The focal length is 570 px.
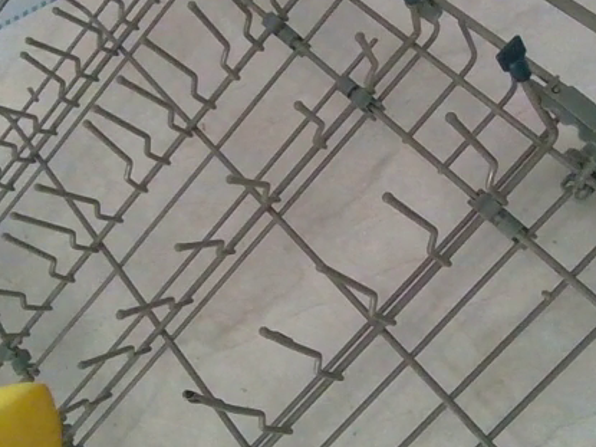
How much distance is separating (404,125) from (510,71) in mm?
127

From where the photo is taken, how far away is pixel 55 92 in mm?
513

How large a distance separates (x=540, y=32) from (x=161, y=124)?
0.285 meters

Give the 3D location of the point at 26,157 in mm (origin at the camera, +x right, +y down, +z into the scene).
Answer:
(-239, -59, 506)

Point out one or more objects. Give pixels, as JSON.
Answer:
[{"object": "grey wire dish rack", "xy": [305, 212]}]

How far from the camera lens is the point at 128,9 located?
1.553 feet

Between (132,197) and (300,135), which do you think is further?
(132,197)

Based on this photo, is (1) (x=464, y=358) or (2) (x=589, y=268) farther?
(1) (x=464, y=358)

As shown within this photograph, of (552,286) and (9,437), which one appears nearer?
(9,437)

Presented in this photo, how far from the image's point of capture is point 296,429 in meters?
0.363

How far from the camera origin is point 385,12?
1.246 ft

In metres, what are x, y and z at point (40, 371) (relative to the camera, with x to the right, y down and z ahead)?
(-0.204, 0.117, 0.463)

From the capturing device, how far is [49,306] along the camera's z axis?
18.42 inches

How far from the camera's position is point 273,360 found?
378 millimetres

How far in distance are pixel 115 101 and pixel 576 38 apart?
13.96 inches

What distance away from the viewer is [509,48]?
0.228 metres

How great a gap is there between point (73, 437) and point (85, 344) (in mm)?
68

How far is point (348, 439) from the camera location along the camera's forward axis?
0.347m
